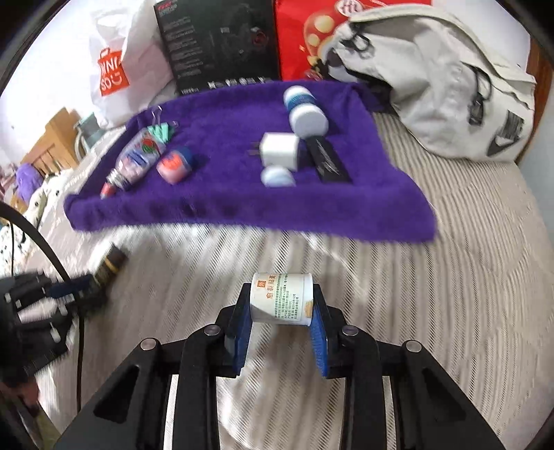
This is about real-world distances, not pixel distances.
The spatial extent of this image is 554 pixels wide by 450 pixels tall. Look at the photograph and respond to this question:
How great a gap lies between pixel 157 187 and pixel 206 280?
0.122m

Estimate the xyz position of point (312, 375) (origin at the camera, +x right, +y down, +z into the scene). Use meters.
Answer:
(0.018, 0.081, 0.104)

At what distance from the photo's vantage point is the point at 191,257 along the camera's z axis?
0.152m

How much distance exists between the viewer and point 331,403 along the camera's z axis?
9.3 cm

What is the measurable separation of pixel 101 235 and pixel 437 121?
38.8cm

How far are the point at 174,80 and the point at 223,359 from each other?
1.545 feet

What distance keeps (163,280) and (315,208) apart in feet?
0.408

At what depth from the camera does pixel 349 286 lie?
13.1 cm

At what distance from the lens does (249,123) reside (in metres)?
0.232

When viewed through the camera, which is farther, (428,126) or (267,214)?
(428,126)

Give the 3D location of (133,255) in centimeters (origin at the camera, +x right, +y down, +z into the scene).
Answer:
(-13.4, 1.8, 15.9)

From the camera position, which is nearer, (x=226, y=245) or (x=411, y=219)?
(x=411, y=219)

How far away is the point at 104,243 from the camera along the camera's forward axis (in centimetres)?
16.9

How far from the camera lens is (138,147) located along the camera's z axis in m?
0.189

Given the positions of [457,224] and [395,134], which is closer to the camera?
[457,224]

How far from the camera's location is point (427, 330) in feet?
0.353

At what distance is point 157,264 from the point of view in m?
0.152

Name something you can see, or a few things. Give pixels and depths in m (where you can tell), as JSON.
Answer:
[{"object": "white canister", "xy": [282, 299], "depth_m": 0.100}, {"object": "towel", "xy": [312, 215], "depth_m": 0.136}, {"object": "grey backpack", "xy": [450, 87]}]
